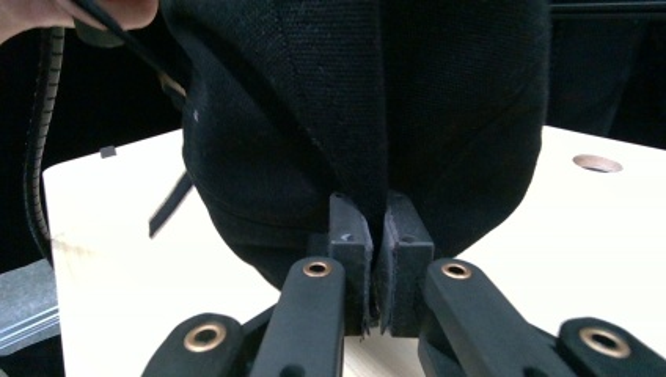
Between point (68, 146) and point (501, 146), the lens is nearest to point (501, 146).
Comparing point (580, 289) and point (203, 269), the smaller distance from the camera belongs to point (580, 289).
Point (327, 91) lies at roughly 7.4 centimetres from the camera.
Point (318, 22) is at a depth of 6.6 centimetres.
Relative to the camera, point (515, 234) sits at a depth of 28.6 centimetres.
